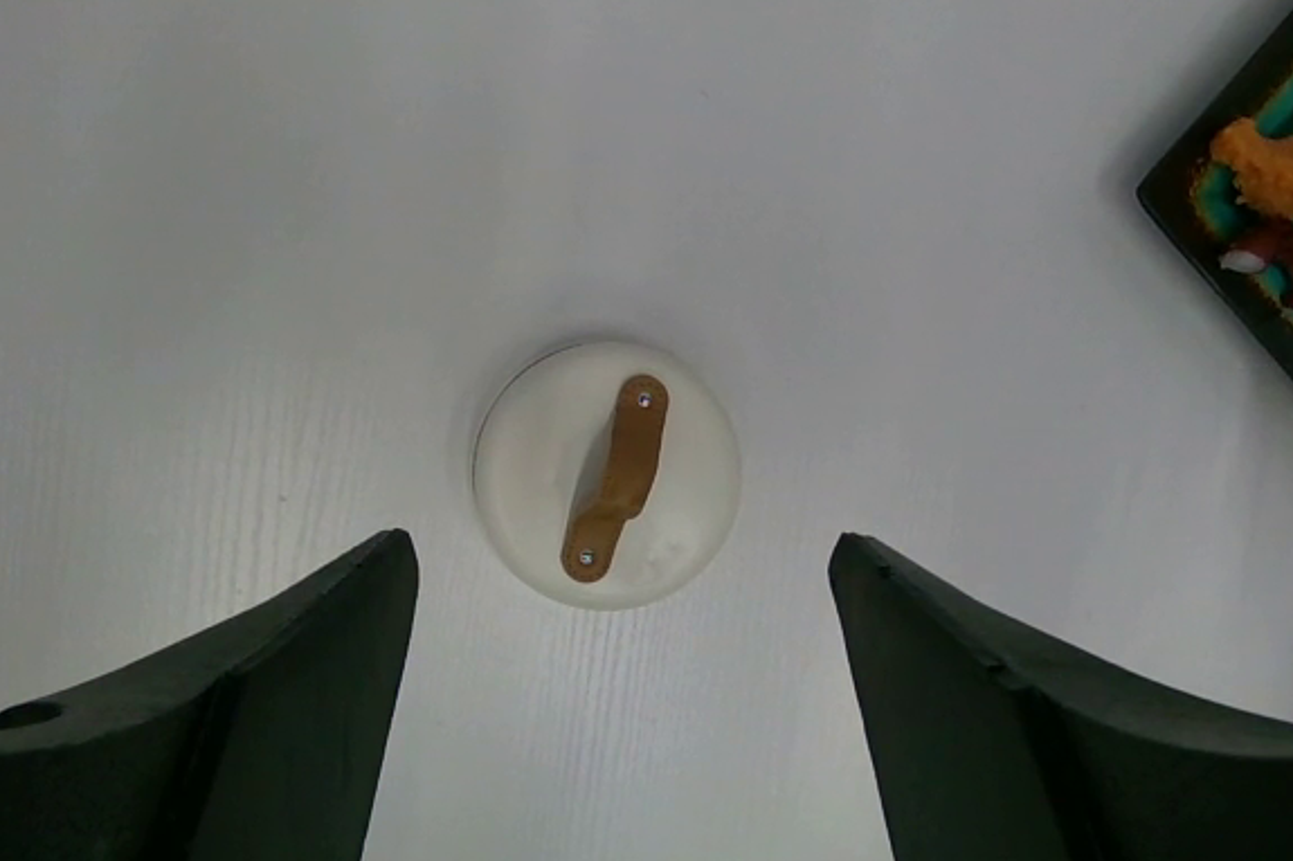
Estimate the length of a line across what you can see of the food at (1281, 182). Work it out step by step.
Real span ≈ 3.2 cm
Endpoints: (1276, 216), (1289, 138)
Apparent span = sqrt((1289 - 1276)^2 + (216 - 138)^2) = 79 px
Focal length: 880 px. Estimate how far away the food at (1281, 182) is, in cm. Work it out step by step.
Distance from the camera = focal length * real span / apparent span = 880 * 3.2 / 79 = 35.6 cm
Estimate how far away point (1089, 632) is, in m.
0.409
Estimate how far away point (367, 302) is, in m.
0.339
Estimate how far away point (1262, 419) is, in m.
0.418
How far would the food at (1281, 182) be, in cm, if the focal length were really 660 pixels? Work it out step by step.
Distance from the camera = focal length * real span / apparent span = 660 * 3.2 / 79 = 26.7 cm
